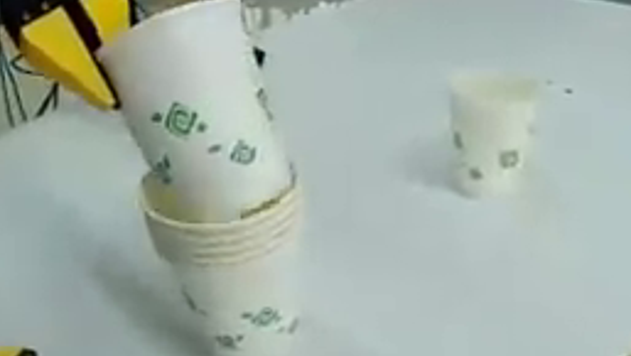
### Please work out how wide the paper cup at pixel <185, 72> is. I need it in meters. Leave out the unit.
0.055

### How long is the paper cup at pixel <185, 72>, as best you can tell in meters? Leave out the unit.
0.086

